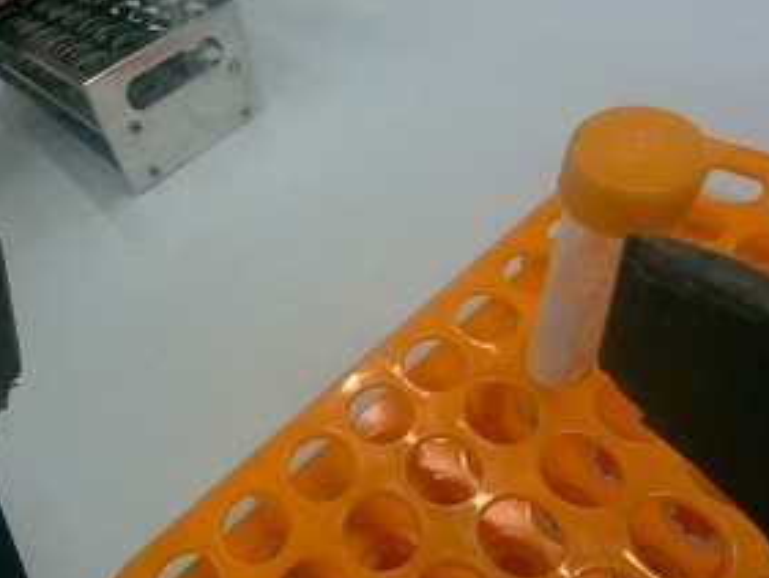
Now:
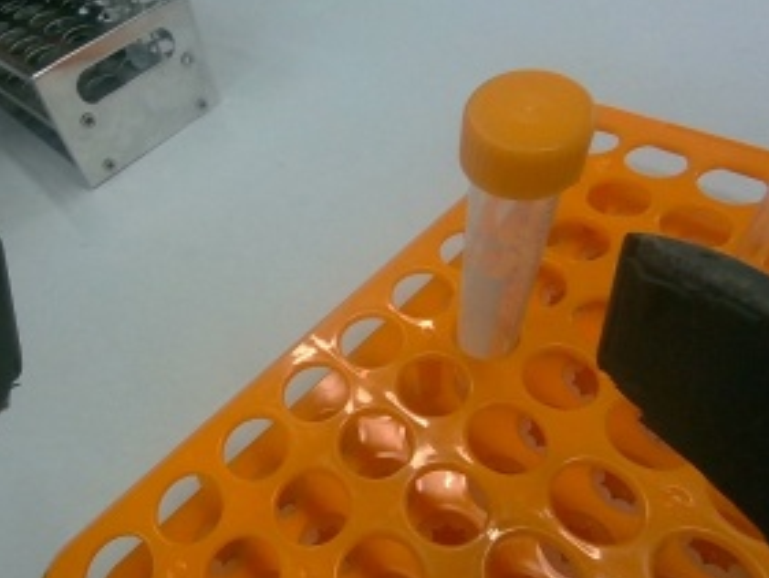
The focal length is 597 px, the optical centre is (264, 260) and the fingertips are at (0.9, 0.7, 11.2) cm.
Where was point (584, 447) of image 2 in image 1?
[663, 483]
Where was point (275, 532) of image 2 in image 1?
[344, 556]
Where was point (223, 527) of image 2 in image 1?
[290, 548]
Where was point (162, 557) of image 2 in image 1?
[230, 577]
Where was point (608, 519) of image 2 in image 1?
[682, 554]
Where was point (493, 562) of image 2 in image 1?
out of view
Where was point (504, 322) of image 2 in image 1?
[580, 352]
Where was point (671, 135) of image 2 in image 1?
[742, 158]
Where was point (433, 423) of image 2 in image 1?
[503, 450]
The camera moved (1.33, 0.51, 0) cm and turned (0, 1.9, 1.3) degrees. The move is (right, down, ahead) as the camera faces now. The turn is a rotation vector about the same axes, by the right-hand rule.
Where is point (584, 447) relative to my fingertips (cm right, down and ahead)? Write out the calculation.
Same point in image 1: (663, 483)
Lens distortion: small
With the camera's turn undone = (663, 483) rotated by (0, -1.9, -1.3) degrees = (640, 470)
Shift in x = 640 - 584 = 56 px
Pixels from centre = 640 - 264 = 376 px
Depth = (focal length × move right - pixels from centre × move ahead) / shift = (597 × 1.33 - 376 × 0) / 56 = (794.01 - 0) / 56 = 794.01 / 56 = 14.2 cm
Right of the camera = (x - centre x) × depth / focal length = (584 - 264) × 14.2 / 597 = 7.6 cm
Down from the camera = (y - centre y) × depth / focal length = (447 - 260) × 14.2 / 597 = 4.4 cm
From the fingertips = (right, down, depth) - fingertips = (7.6, 4.4, 14.2) - (0.9, 0.7, 11.2) = (6.7, 3.7, 3.0) cm
Between the fingers? no
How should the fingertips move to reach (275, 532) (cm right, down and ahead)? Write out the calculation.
Same point in image 1: (344, 556)
Lens distortion: small
With the camera's turn undone = (344, 556) rotated by (0, -1.9, -1.3) degrees = (331, 553)
Shift in x = 331 - 275 = 56 px
Pixels from centre = 331 - 264 = 67 px
Depth = (focal length × move right - pixels from centre × move ahead) / shift = (597 × 1.33 - 67 × 0) / 56 = (794.01 - 0) / 56 = 794.01 / 56 = 14.2 cm
Right of the camera = (x - centre x) × depth / focal length = (275 - 264) × 14.2 / 597 = 0.3 cm
Down from the camera = (y - centre y) × depth / focal length = (532 - 260) × 14.2 / 597 = 6.5 cm
From the fingertips = (right, down, depth) - fingertips = (0.3, 6.5, 14.2) - (0.9, 0.7, 11.2) = (-0.6, 5.8, 3.0) cm
Between the fingers? no
